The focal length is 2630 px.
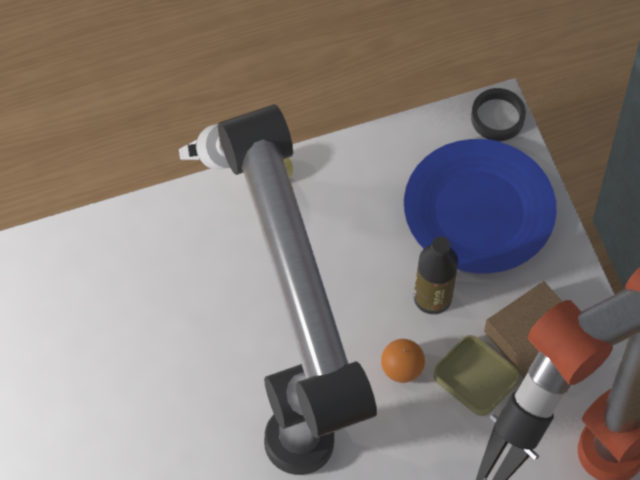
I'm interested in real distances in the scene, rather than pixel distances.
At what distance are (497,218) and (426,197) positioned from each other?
12.7 cm

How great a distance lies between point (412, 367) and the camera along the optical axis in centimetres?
431.4

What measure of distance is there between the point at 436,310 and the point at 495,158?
31.6 cm

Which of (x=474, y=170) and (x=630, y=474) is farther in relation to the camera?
(x=474, y=170)

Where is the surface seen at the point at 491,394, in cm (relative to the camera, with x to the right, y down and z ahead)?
(28.4, 25.6, 435.6)

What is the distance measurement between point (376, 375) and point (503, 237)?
1.119 ft

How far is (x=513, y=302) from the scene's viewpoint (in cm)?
438.7

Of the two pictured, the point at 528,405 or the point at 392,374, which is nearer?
the point at 528,405

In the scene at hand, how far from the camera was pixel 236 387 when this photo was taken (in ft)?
14.272

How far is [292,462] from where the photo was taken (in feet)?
13.953

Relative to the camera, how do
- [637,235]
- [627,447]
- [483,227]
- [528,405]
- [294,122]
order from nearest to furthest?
[528,405]
[627,447]
[483,227]
[637,235]
[294,122]

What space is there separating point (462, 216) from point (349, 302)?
25.6 cm

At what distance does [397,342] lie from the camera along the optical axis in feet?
14.205

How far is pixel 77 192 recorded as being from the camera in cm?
530.8

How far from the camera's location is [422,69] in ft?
17.945

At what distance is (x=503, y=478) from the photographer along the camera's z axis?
3.929 meters

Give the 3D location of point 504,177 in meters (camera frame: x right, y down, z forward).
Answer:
(0.319, -0.108, 4.547)

